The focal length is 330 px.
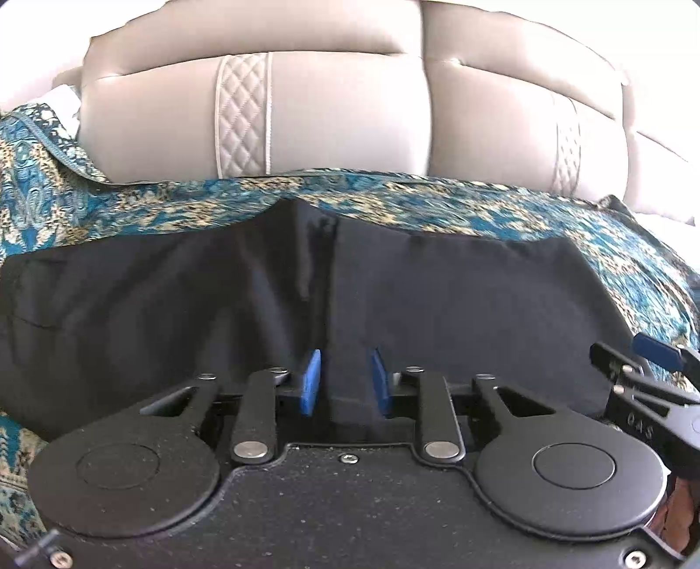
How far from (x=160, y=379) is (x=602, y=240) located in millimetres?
589

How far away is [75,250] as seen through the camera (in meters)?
0.240

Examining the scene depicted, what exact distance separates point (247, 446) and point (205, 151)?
0.518 m

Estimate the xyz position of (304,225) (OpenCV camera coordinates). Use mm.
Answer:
(-41, -46, 288)

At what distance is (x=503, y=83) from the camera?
1.728 ft

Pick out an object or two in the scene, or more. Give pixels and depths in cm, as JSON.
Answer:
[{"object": "sofa", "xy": [350, 110], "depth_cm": 49.3}, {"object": "black pants", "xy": [438, 298], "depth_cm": 26.8}, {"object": "patterned throw", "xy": [438, 206], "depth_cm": 43.1}, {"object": "quilted diamond-pattern strip", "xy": [243, 114], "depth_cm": 45.5}]

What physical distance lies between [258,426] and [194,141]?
519 millimetres

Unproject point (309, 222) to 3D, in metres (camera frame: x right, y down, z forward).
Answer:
(-0.037, -0.049, 0.293)

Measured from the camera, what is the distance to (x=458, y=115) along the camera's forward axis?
21.20 inches

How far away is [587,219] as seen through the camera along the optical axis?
47.3 centimetres

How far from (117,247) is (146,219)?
0.487ft

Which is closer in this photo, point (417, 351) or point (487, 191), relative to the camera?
point (417, 351)

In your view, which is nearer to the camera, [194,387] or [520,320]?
[194,387]

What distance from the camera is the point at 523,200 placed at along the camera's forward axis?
20.23 inches

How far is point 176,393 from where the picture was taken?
0.081m

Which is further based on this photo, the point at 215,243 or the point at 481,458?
the point at 215,243

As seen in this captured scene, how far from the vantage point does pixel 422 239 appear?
32.6 cm

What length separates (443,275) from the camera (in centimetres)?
28.9
